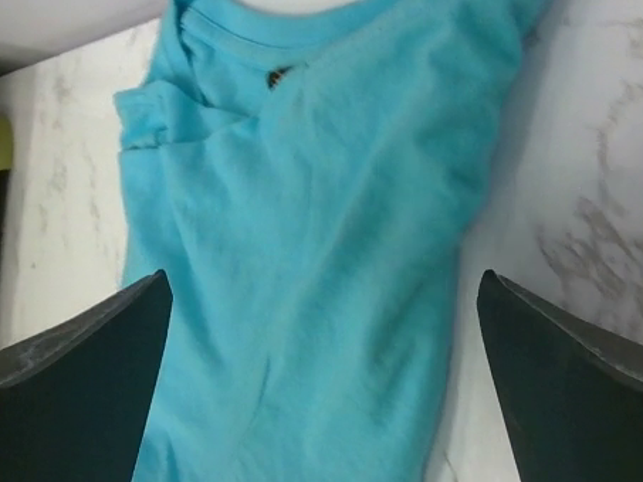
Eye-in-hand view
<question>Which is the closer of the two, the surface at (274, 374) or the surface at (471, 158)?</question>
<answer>the surface at (471, 158)</answer>
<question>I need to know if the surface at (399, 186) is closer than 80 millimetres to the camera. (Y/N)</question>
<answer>N</answer>
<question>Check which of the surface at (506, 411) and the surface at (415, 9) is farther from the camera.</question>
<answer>the surface at (415, 9)</answer>
